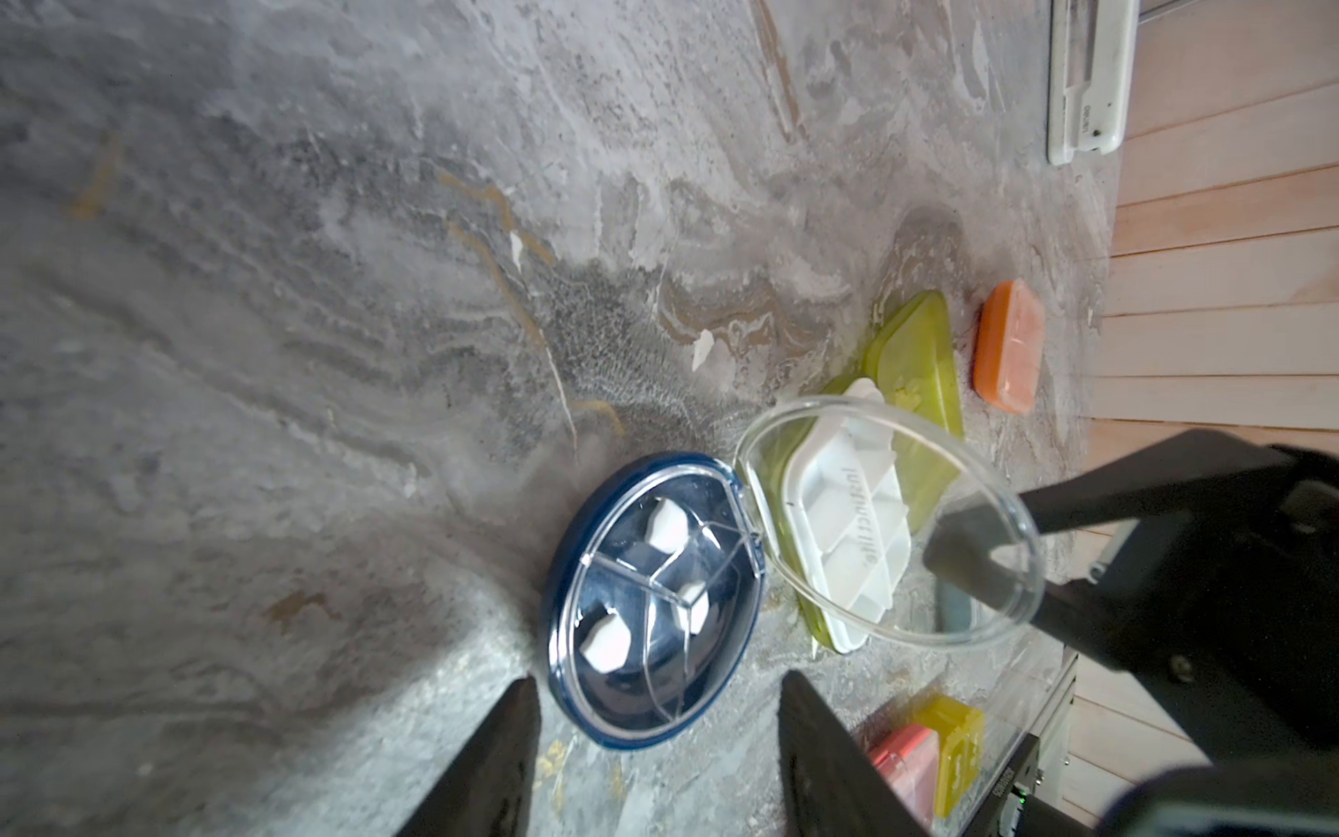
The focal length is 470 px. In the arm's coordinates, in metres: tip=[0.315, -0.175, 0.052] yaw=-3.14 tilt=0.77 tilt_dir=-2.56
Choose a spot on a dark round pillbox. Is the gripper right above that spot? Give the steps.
Dark round pillbox: at (646, 600)
Spot straight below the gripper: (585, 636)
Offset right in the picture ≈ 0.018 m
Offset up in the picture ≈ 0.005 m
Picture right, in the arm's axes = (cos(yaw), sin(yaw)) = (cos(-3.14), sin(-3.14)) = (-1.000, -0.002)
Picture up, in the arm's axes = (-sin(yaw), cos(yaw)) = (0.002, -1.000)
Move = offset right × picture right + offset up × picture up = 0.018 × (-1.000, -0.002) + 0.005 × (0.002, -1.000) = (-0.018, -0.005) m
Goal = tip + move = (0.315, -0.175) + (-0.018, -0.005) = (0.297, -0.180) m
Distance to move = √((-0.018)² + (-0.005)²) = 0.019 m
Lined up (within 0.02 m)? 0.019 < 0.02, so yes
